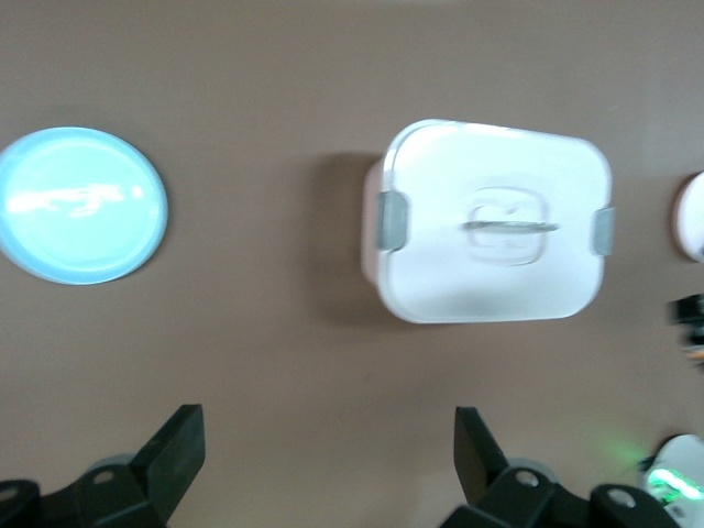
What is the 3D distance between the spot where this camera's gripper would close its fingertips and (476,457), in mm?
64

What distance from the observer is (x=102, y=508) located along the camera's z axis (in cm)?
9.0

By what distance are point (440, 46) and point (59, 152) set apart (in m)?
0.532

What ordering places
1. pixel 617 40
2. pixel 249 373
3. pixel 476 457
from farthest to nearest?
1. pixel 617 40
2. pixel 249 373
3. pixel 476 457

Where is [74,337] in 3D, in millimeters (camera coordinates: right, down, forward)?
(-353, 86, 531)

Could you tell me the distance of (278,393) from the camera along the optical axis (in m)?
0.621

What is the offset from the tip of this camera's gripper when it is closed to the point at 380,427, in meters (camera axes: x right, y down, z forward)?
(0.050, 0.190, 0.513)

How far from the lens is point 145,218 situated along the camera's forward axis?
53.1cm

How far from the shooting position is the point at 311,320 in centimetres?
62.3

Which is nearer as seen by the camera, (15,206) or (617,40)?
(15,206)

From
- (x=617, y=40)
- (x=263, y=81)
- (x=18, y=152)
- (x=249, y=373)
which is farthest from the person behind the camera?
(x=617, y=40)

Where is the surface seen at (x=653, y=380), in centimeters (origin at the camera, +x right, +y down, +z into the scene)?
(60.5, 22.6, 85.7)

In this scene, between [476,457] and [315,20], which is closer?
[476,457]

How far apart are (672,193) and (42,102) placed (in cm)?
103.0

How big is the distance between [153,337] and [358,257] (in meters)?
0.300

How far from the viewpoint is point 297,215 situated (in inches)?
23.58

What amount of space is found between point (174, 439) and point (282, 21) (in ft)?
1.908

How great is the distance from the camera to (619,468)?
33.67 inches

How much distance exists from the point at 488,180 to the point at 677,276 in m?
0.596

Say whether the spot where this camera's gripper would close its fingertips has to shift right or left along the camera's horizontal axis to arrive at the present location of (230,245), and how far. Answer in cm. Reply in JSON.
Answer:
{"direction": "left", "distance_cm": 15.9}

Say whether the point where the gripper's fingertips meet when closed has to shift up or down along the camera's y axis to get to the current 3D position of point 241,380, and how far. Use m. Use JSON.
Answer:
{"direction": "down", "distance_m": 0.095}

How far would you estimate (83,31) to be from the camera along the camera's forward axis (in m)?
0.498

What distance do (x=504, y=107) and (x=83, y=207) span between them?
2.035ft

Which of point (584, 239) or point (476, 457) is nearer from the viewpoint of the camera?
point (476, 457)

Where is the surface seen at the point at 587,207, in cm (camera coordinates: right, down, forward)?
(30.8, -8.1, 56.2)

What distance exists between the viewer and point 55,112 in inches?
19.62

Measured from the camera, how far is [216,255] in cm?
57.2
